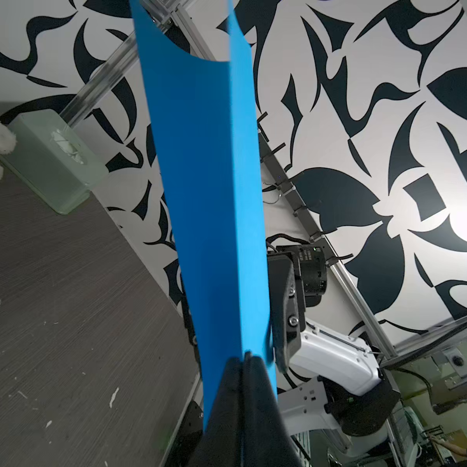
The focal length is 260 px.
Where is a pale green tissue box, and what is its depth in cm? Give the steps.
Position in the image: (52, 161)
Edge pixels: (27, 184), (74, 132)
Size in pixels = sqrt((74 - 27)**2 + (184 - 132)**2) = 70 px
Real size ~ 15.2 cm
Distance from the camera = focal length * real size / size in pixels = 260 * 15.2 / 70 = 56.5 cm
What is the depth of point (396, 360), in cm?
70.5
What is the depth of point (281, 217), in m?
0.70
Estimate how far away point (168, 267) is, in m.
0.81
